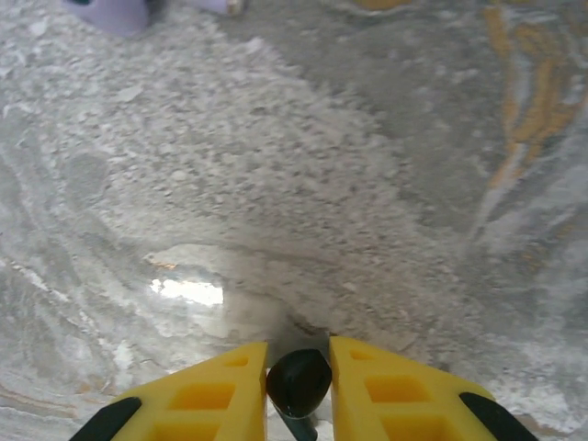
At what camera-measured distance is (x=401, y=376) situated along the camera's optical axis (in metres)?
0.07

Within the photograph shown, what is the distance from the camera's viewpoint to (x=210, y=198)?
0.276 ft

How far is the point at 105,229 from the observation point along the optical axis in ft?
0.29

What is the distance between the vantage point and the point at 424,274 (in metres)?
0.08

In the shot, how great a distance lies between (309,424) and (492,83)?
0.10 meters

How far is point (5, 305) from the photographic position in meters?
0.10

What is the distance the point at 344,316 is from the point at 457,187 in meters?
0.04

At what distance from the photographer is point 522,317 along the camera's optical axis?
85 millimetres

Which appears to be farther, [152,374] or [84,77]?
[152,374]

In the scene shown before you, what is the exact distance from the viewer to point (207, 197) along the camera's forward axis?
3.31 inches

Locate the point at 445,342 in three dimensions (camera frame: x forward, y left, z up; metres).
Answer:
(0.089, -0.037, -0.031)

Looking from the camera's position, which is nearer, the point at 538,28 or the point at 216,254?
the point at 538,28

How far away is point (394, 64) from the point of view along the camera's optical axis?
0.07 meters

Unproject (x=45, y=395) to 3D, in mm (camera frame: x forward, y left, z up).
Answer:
(110, 78, -54)

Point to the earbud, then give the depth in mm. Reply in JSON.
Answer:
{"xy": [299, 379], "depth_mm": 84}

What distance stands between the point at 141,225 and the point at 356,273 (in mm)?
54
